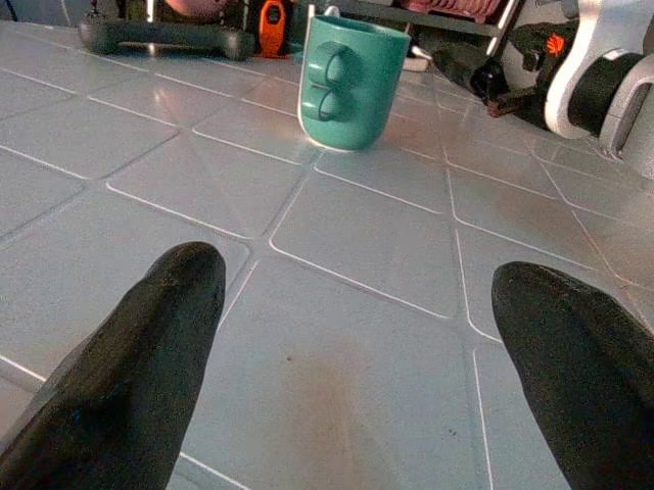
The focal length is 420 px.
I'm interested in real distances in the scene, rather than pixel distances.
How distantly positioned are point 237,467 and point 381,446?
0.155 feet

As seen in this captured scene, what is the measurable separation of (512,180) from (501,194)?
45 mm

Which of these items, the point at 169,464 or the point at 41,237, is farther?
the point at 41,237

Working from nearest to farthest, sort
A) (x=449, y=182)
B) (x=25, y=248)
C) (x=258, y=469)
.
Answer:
(x=258, y=469) → (x=25, y=248) → (x=449, y=182)

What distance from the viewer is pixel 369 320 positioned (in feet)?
0.61

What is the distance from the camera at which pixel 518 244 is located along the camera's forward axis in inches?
10.82

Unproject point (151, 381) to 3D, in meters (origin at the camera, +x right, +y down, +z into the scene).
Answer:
(-0.027, 0.021, 0.063)

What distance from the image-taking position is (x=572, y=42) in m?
0.26

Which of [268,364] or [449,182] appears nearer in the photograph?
[268,364]

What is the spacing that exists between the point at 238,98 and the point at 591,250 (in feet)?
1.10

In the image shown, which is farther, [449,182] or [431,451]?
[449,182]

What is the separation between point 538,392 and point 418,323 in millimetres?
109

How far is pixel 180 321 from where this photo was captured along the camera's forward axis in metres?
0.07

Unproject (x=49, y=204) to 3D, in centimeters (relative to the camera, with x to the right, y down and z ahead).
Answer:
(-14.4, -2.2, 21.1)

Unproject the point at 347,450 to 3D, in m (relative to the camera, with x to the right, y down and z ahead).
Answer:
(0.006, 0.067, 0.135)

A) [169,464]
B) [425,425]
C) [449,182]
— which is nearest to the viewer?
[169,464]

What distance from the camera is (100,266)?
7.12 inches

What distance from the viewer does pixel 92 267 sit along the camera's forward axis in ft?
0.59

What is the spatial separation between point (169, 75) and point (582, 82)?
1.235 feet

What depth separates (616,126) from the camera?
23.5 centimetres

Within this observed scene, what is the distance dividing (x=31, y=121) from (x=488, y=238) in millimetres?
321

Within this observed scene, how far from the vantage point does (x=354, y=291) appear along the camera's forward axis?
0.662ft

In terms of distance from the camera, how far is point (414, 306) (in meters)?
0.20
